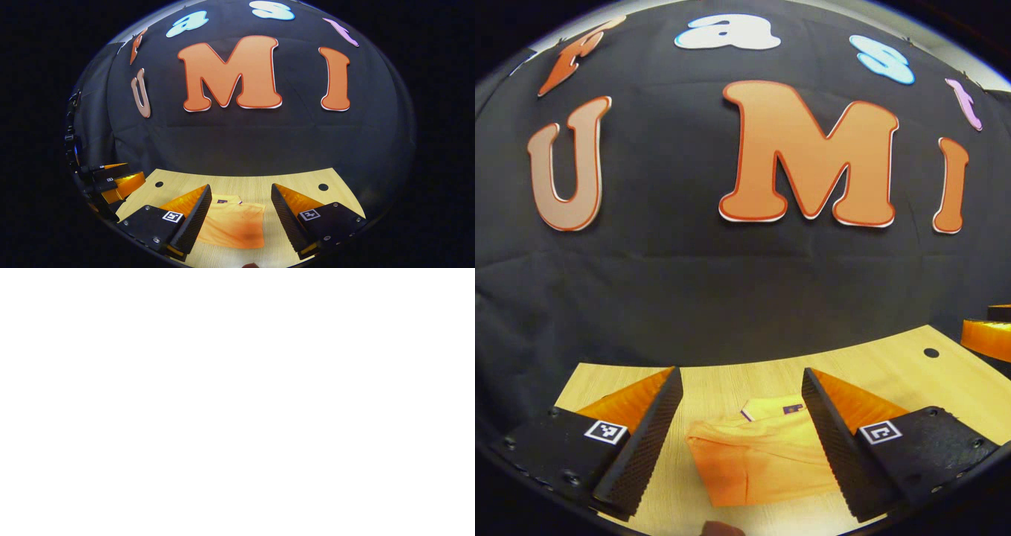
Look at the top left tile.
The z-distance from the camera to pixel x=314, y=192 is 14.9 in.
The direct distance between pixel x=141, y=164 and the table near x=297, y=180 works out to 39.2 in.
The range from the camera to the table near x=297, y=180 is 19.0 in.
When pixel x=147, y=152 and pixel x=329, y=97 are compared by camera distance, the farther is pixel x=147, y=152.
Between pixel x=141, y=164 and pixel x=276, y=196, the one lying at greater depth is pixel x=141, y=164.
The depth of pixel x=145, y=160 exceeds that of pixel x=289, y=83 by 11.7 in.
